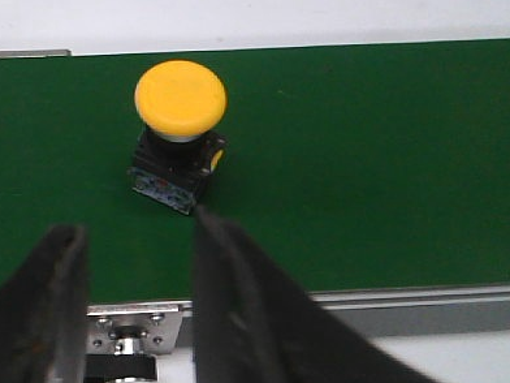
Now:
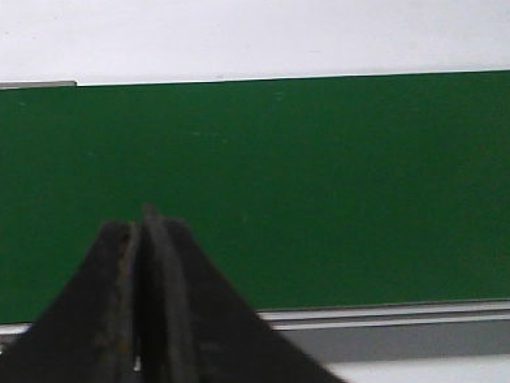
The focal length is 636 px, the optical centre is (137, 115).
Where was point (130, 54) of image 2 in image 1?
[127, 13]
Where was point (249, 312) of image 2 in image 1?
on the gripper
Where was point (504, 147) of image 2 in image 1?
out of view
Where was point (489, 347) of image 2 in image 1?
[492, 324]
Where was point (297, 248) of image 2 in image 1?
[301, 230]
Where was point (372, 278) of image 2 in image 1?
[378, 262]
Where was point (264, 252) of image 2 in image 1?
[267, 234]
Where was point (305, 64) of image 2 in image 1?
[309, 25]
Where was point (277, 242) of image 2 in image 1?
[280, 224]
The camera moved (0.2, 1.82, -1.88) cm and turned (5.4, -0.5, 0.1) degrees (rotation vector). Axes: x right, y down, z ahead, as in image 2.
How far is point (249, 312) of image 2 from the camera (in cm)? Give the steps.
Match in image 1: it moves with the camera, so can't triangulate
Depth by eye ≈ 7.9 cm
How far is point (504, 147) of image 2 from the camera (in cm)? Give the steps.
Match in image 1: out of view, so can't triangulate
Depth by eye ≈ 36.7 cm
